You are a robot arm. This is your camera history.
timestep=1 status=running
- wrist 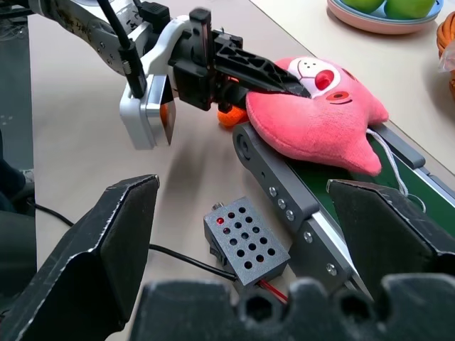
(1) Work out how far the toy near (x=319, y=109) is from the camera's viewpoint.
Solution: 0.190 meters
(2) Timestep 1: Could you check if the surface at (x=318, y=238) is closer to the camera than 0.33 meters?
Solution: yes
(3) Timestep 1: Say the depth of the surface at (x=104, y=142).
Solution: 0.296 meters
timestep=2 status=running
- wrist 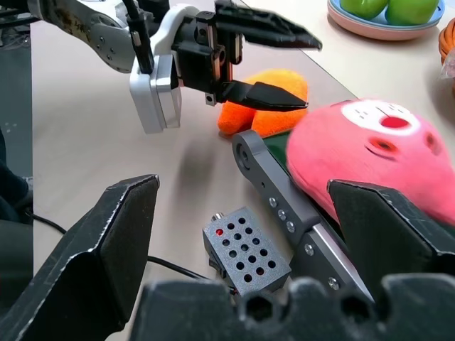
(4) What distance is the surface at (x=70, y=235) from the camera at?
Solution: 0.063 meters
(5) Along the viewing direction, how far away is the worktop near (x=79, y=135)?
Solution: 0.311 meters
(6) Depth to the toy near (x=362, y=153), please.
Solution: 0.167 meters
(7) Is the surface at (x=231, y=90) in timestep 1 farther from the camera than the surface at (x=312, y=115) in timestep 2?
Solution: yes
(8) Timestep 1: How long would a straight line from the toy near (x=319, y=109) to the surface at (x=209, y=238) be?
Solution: 0.125 meters
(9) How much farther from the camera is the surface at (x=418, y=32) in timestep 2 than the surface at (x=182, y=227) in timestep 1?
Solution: 0.208 meters
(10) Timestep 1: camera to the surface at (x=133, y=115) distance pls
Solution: 0.181 meters
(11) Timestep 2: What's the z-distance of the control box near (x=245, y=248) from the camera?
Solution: 0.206 meters
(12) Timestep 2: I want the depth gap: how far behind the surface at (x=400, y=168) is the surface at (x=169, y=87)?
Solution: 0.025 meters
